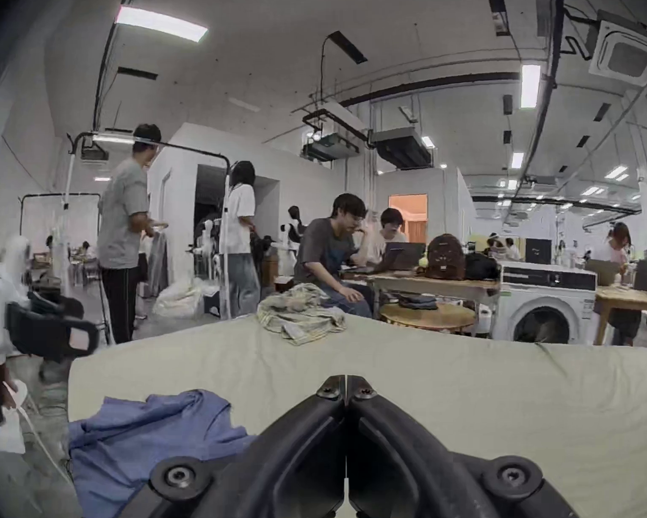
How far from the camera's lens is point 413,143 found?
187.65 inches

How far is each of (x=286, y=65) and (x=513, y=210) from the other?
815.4cm

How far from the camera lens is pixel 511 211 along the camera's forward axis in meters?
6.451

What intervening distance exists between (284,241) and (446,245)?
3.028 metres

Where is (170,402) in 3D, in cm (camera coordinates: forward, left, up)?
(36.2, 31.2, -27.7)

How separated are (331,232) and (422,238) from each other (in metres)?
4.917

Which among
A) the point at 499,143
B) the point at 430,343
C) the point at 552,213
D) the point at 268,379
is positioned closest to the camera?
the point at 268,379

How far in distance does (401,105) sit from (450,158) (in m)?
2.923

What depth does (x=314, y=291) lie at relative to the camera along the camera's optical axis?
107.7cm

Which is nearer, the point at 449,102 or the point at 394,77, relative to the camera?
the point at 394,77

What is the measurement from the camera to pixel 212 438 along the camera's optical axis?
31.2cm

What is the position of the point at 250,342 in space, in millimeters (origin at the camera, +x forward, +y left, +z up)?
(748, 248, -272)

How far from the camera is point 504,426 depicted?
0.293 m

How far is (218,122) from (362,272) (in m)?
6.238

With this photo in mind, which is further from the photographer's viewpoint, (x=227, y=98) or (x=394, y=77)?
(x=227, y=98)

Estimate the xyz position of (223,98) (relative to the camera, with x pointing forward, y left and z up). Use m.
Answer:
(5.384, 2.818, 4.413)

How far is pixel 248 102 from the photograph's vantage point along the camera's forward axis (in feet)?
19.476

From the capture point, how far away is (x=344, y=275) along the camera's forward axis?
1.673m

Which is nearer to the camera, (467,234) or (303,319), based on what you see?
(303,319)

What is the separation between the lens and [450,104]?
530.7 cm

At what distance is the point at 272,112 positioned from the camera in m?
6.541

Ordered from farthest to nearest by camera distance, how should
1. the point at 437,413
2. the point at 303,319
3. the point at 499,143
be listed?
the point at 499,143 → the point at 303,319 → the point at 437,413

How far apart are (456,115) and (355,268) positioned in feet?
23.329
